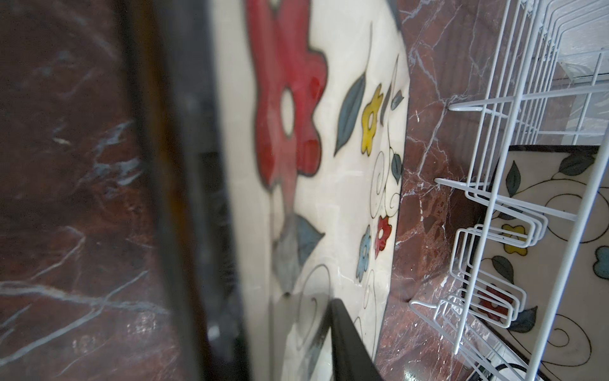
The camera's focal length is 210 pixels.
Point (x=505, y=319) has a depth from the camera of 253 mm.
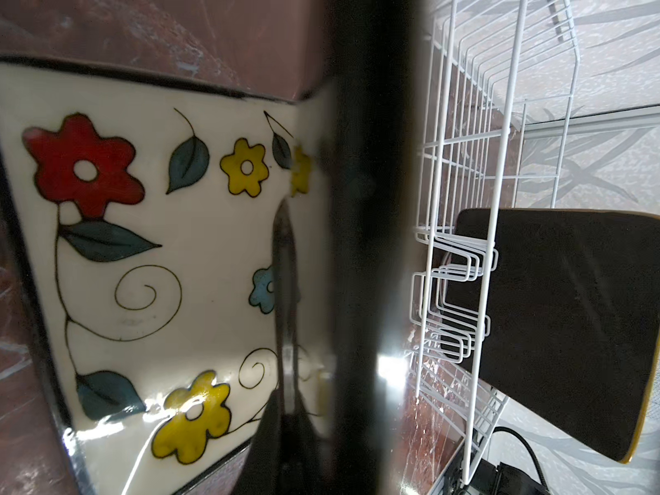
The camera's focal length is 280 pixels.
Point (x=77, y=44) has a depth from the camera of 116 mm.
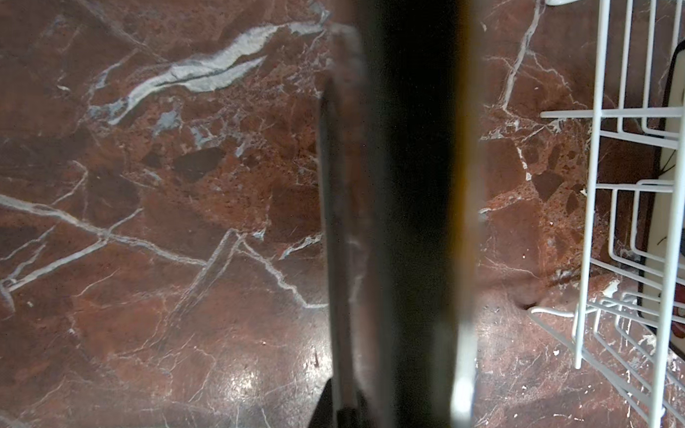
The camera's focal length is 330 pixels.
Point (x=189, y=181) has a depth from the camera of 197 mm.
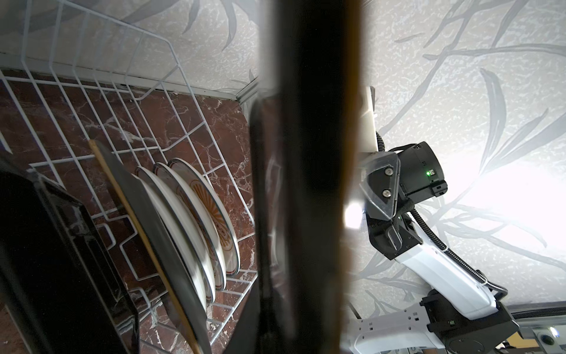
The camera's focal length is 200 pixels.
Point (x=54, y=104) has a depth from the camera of 298 mm.
